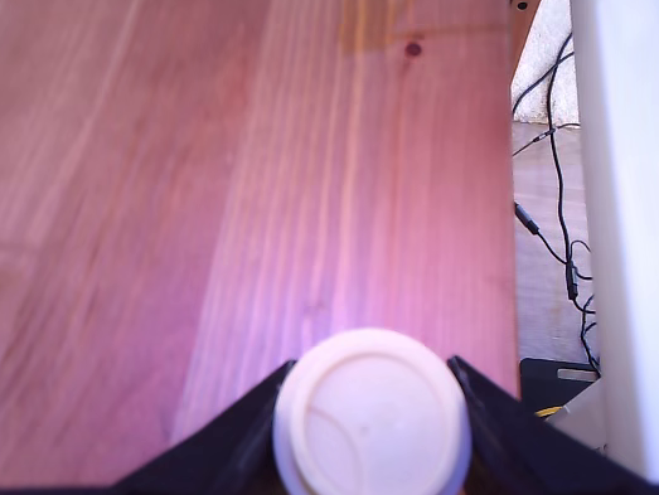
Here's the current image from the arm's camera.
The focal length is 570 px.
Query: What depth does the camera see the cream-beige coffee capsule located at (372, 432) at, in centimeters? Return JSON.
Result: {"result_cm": 9.9}
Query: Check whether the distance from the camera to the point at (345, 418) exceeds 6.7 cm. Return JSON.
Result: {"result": true}
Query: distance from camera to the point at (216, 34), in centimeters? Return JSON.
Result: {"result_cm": 19.7}
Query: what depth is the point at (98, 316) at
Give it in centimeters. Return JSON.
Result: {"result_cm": 15.3}
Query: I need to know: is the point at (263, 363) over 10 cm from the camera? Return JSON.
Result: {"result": true}
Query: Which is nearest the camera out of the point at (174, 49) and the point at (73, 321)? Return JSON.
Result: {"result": "point at (73, 321)"}
